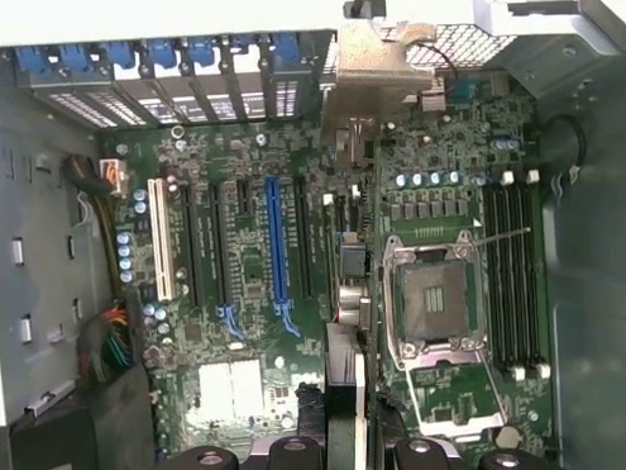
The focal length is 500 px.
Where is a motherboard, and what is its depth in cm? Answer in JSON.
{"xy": [258, 241], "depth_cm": 36.7}
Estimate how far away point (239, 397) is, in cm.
36.6
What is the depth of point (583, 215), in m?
0.338
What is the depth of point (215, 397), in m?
0.364
